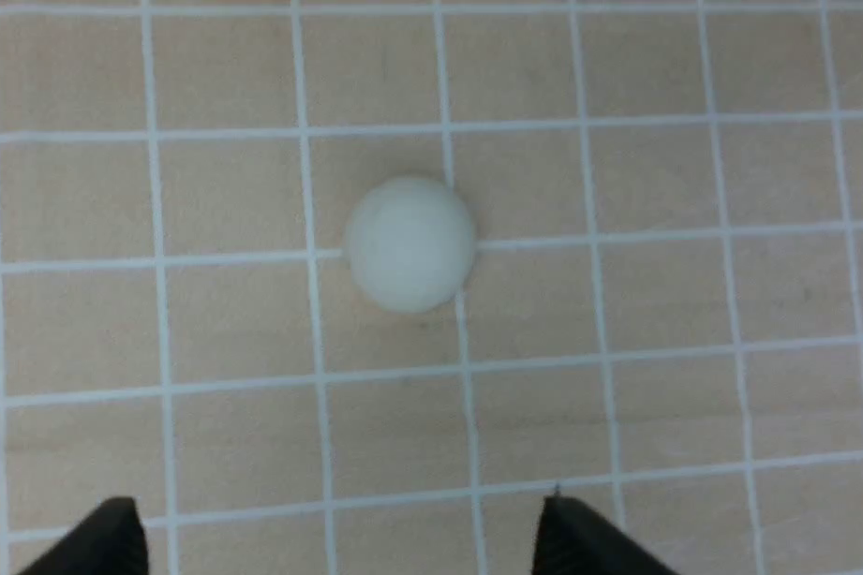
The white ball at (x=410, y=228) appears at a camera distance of 24.0 centimetres.
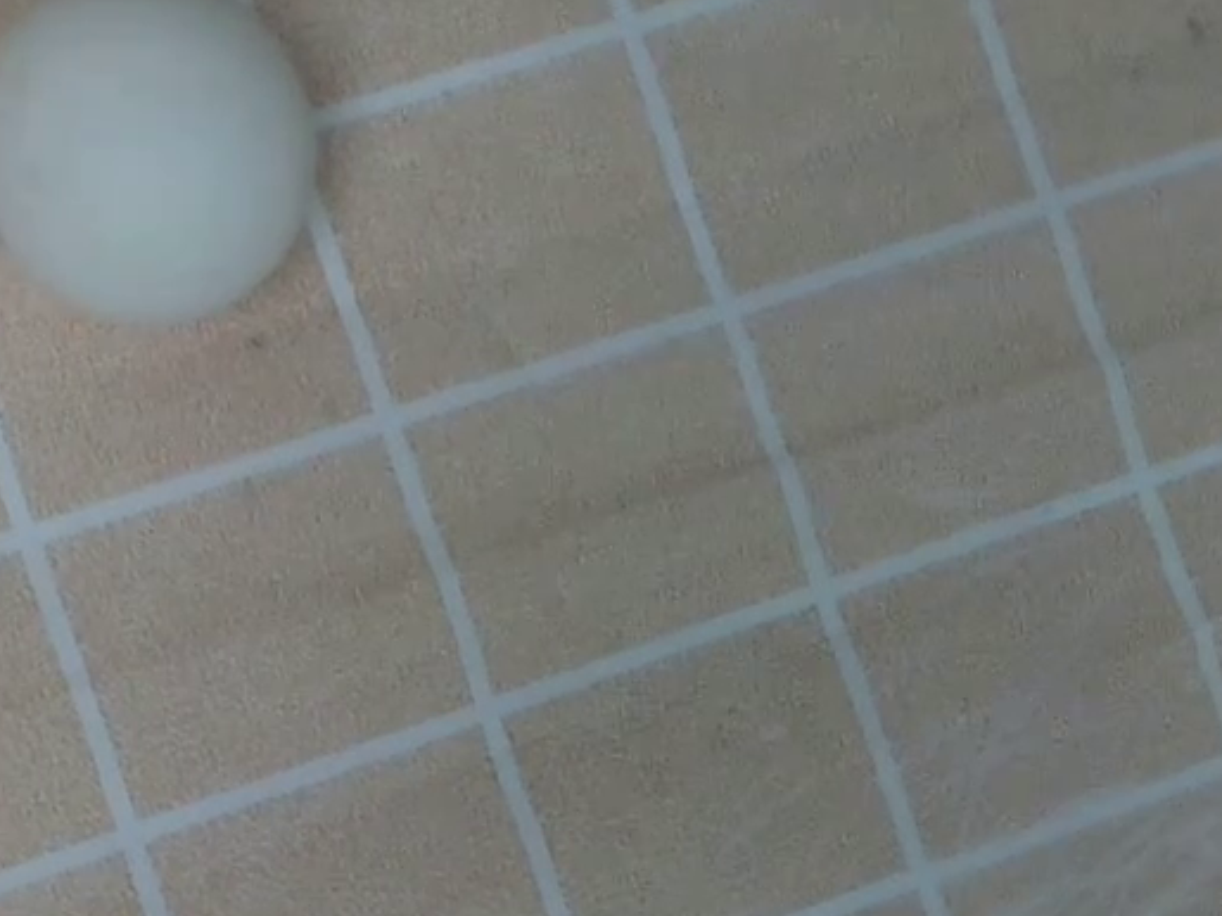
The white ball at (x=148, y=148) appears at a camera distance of 23.4 centimetres.
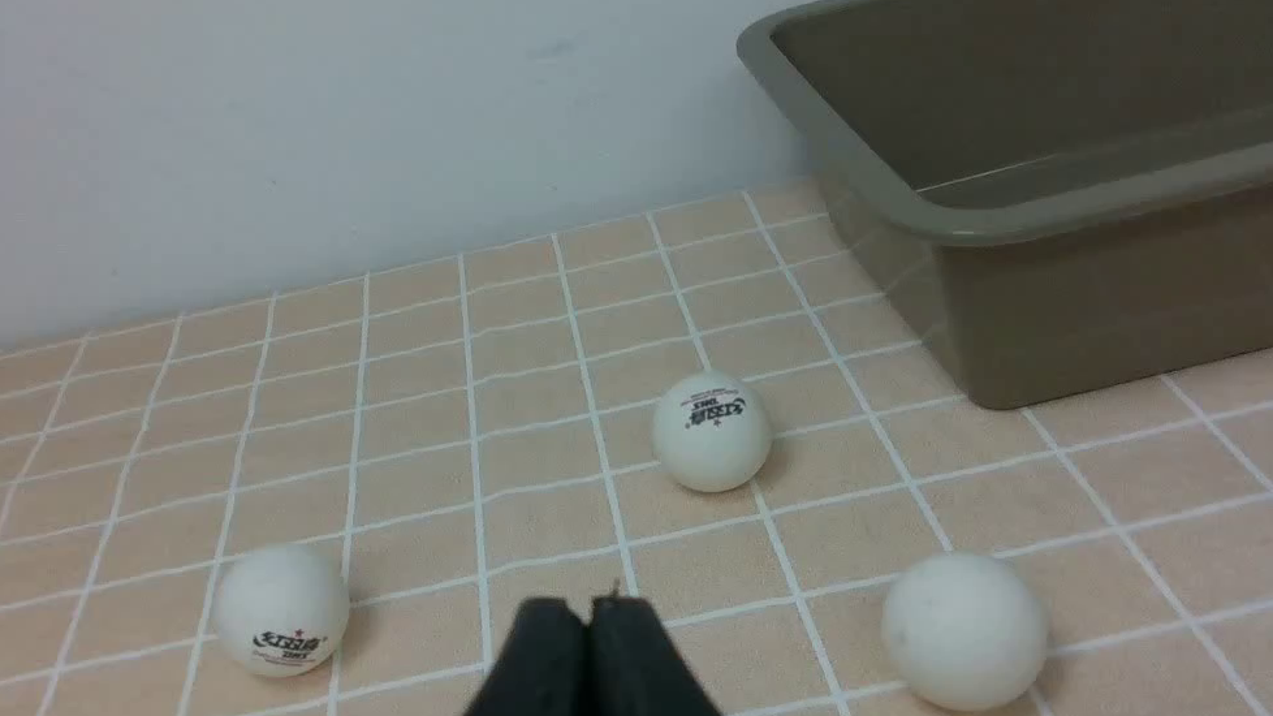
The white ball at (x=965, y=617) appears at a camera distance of 29.2 centimetres.
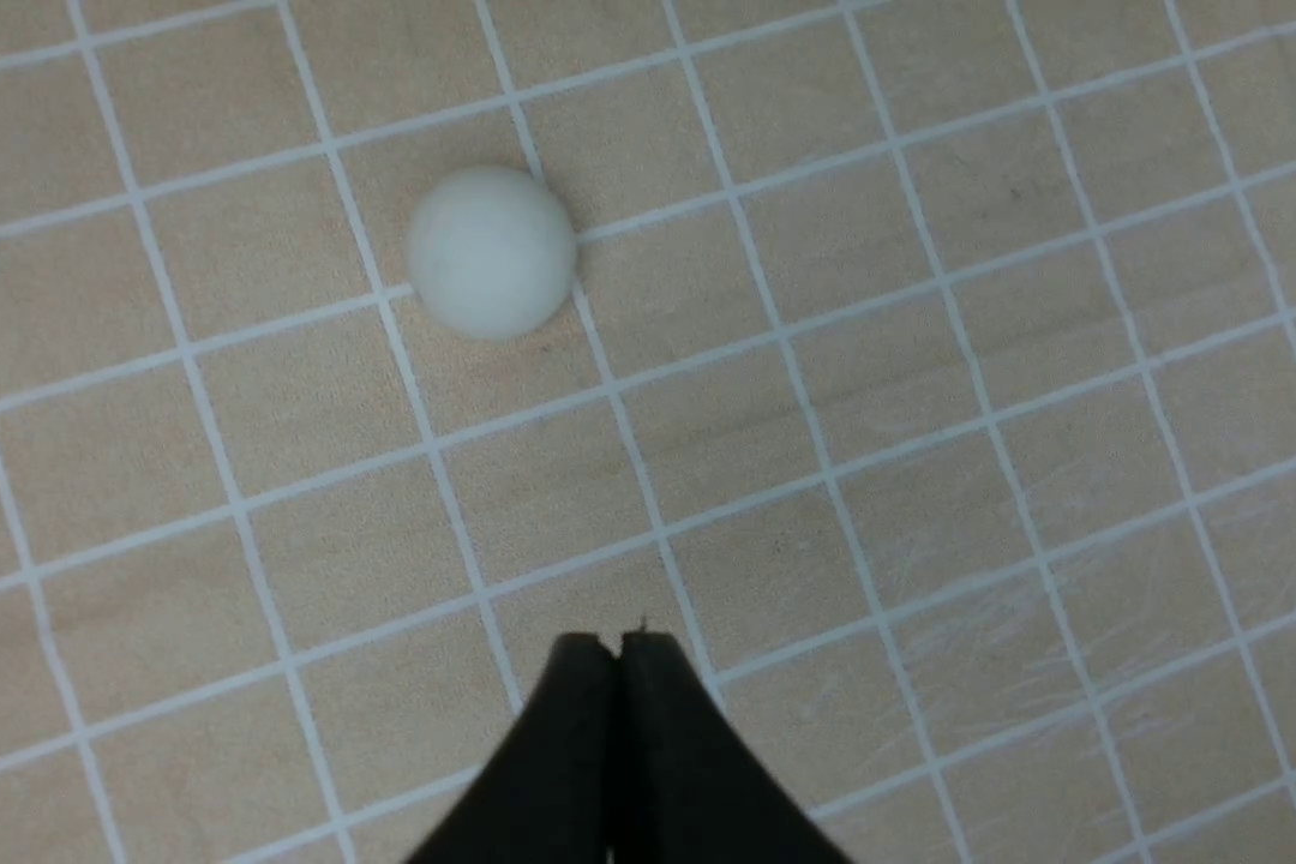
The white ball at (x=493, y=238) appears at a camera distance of 24.1 centimetres.
